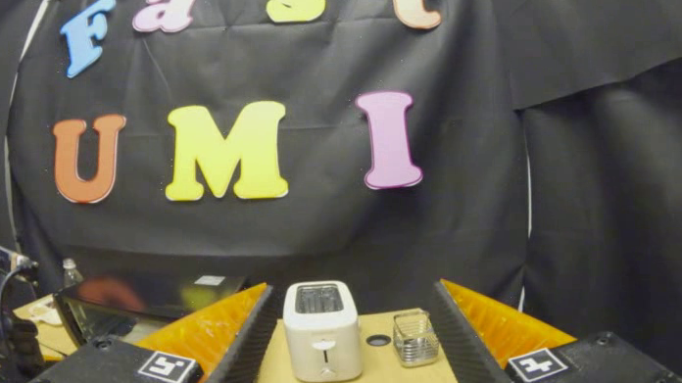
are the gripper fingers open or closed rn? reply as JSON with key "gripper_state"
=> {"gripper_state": "open"}
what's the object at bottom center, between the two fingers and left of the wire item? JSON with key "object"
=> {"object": "white toaster"}
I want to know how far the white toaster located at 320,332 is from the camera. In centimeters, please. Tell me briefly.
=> About 46.8 centimetres from the camera.
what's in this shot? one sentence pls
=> A gripper's two orange fingers frame a wooden surface with a white toaster and a small wire basket-like item, in front of a black cloth backdrop with colorful foam-style letters.
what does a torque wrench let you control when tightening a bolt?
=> The tightening torque applied
